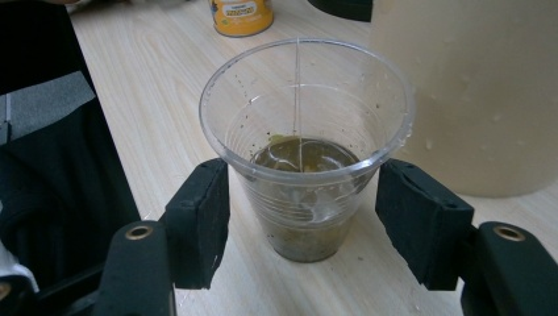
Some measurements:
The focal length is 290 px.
Question: Please verify whether the lens is less than 9 inches from the surface at (217, 98).
Answer: Yep

Question: Please verify whether the lens is less than 97 inches from the surface at (20, 105).
Answer: Yep

Question: Please verify whether the lens is less than 5 inches from the surface at (257, 170).
Answer: Yep

